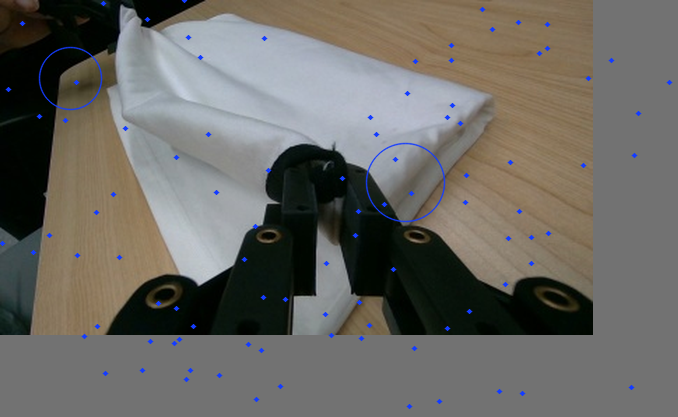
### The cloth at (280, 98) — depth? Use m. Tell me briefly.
Roughly 0.218 m.

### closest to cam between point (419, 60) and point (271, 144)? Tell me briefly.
That's point (271, 144).

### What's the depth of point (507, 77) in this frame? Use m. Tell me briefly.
About 0.197 m.

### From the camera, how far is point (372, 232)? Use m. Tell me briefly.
Somewhere near 0.073 m.

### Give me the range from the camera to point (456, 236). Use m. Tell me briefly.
Point (456, 236) sits about 0.138 m away.

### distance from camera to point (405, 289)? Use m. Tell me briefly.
0.066 m from the camera.

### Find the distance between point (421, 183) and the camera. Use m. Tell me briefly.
Estimated at 0.145 m.

